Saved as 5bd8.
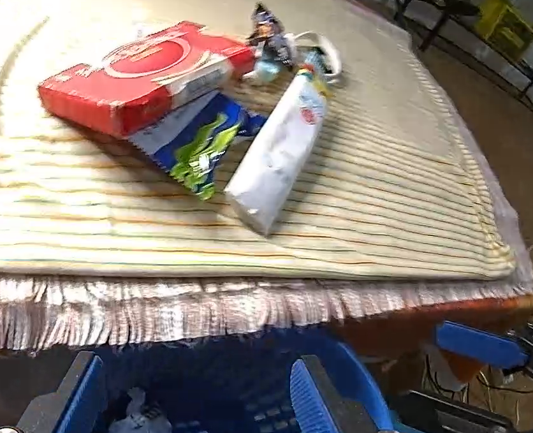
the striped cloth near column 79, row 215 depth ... 18.7 centimetres
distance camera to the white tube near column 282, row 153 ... 25.0 centimetres
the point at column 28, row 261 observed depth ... 16.1 centimetres
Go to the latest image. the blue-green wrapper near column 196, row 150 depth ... 22.7 centimetres
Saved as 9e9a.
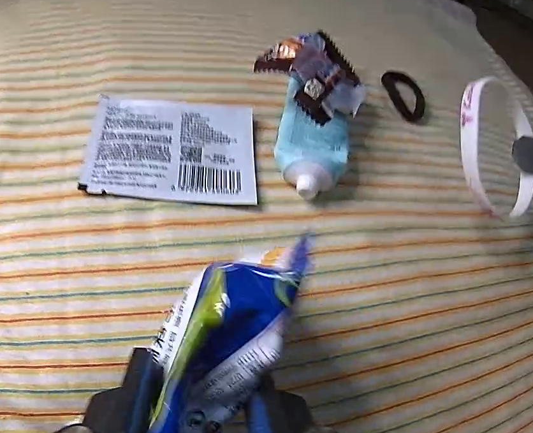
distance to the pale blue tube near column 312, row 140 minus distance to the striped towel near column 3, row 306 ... 6.4 centimetres
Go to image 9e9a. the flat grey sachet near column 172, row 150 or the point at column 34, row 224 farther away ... the flat grey sachet near column 172, row 150
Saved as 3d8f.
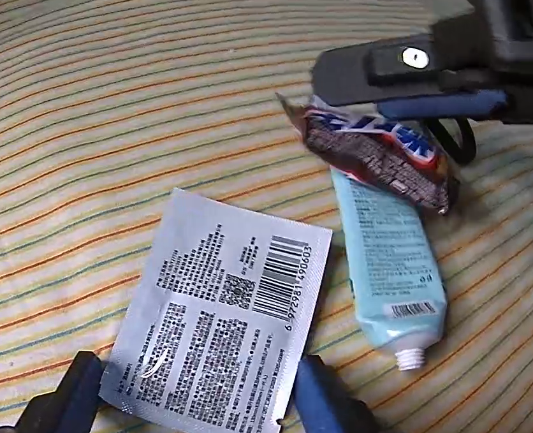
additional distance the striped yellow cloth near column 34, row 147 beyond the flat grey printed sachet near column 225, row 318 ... 2.1 centimetres
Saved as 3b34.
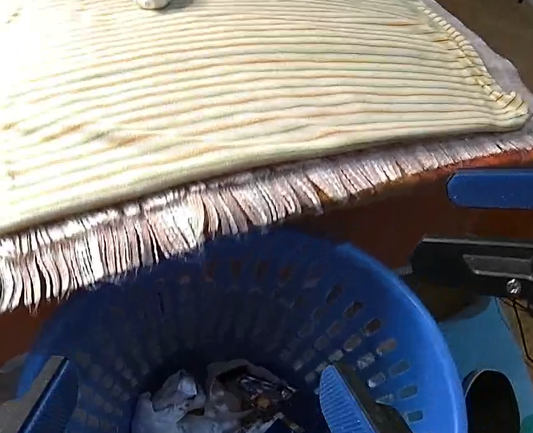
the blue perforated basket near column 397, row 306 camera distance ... 22.6 centimetres
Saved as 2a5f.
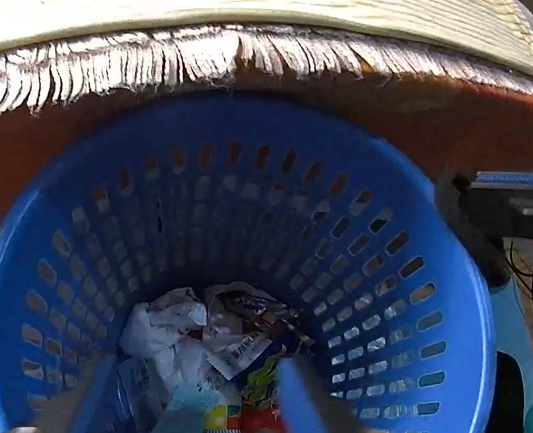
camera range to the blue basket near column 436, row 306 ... 21.2 centimetres
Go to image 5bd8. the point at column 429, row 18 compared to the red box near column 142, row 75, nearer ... the red box near column 142, row 75
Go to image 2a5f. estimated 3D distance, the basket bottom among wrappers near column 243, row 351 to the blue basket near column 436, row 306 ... 18.1 centimetres
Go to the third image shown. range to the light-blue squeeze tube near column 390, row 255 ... 13.2 centimetres
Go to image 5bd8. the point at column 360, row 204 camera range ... 29.1 centimetres
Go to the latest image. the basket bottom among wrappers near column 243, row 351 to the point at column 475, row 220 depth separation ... 20.5 centimetres
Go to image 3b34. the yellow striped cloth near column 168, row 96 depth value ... 20.1 centimetres
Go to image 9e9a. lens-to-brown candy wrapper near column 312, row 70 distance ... 18.1 centimetres
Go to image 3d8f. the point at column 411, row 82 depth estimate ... 10.9 centimetres
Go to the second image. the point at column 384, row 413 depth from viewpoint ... 14.2 centimetres
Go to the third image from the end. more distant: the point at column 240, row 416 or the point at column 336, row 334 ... the point at column 336, row 334
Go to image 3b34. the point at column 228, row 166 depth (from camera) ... 17.8 centimetres
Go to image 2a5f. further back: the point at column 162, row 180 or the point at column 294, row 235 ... the point at column 294, row 235
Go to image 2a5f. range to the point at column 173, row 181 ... 23.7 centimetres
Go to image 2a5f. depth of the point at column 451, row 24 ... 21.8 centimetres
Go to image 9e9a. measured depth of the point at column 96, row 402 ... 8.1 centimetres
